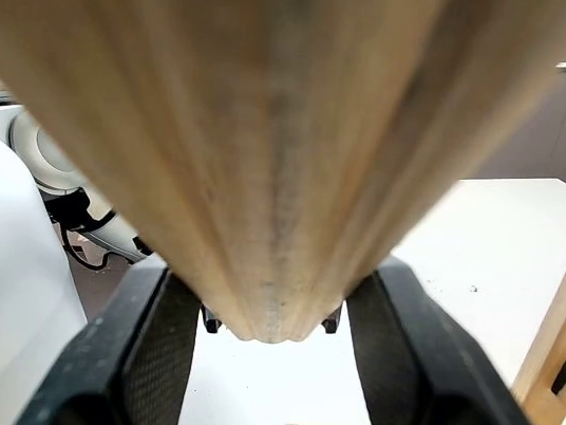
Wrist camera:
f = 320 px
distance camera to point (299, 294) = 7.6 centimetres
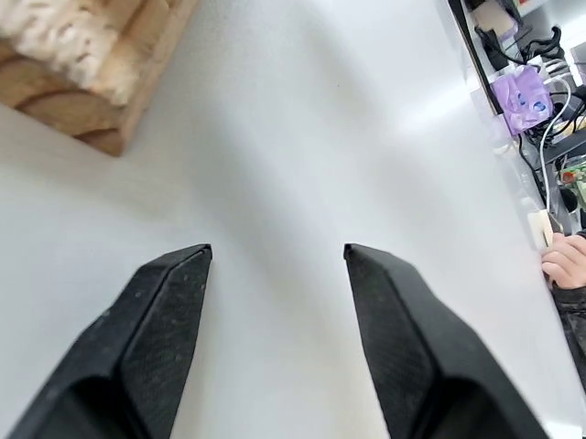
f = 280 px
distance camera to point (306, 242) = 13.0 centimetres
